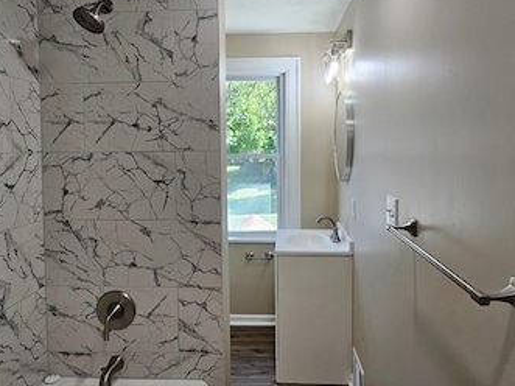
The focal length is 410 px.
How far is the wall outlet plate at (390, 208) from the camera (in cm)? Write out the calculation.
Endpoints: (391, 195), (391, 226)
Physical size ≈ 11.8 cm
Apparent size = 226 - 195 = 31 px
Depth = focal length * physical size / apparent size = 410 * 11.8 / 31 = 156.1 cm
